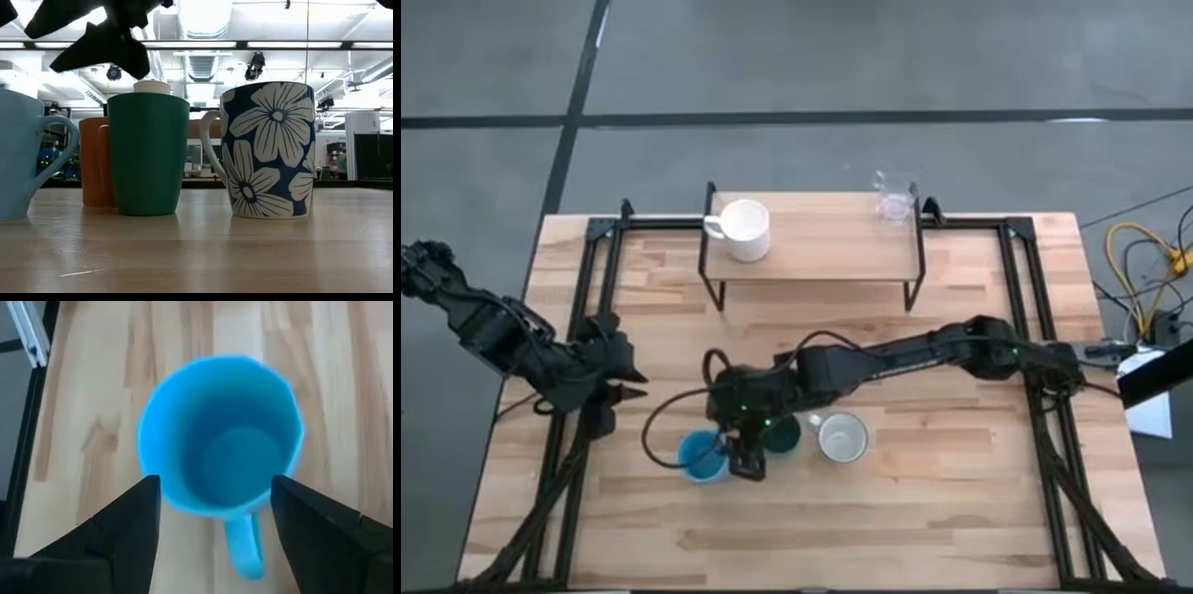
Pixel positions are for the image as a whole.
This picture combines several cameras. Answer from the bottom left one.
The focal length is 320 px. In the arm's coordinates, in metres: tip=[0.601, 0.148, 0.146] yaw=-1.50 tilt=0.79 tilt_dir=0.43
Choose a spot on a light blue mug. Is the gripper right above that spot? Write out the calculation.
Light blue mug: at (219, 435)
Spot straight below the gripper: (248, 507)
Gap right in the image ≈ -0.032 m
Gap up in the image ≈ 0.066 m
Image right, in the arm's axes = (cos(yaw), sin(yaw)) = (cos(-1.50), sin(-1.50)) = (0.071, -0.997)
Image up, in the arm's axes = (-sin(yaw), cos(yaw)) = (0.997, 0.071)
Move = gap right × image right + gap up × image up = -0.032 × (0.071, -0.997) + 0.066 × (0.997, 0.071) = (0.064, 0.037) m
New position = tip + move = (0.601, 0.148) + (0.064, 0.037) = (0.665, 0.185) m
Length of the move = √(0.064² + 0.037²) = 0.074 m
Lined up (within 0.02 m)? 0.074 ≥ 0.02, so no
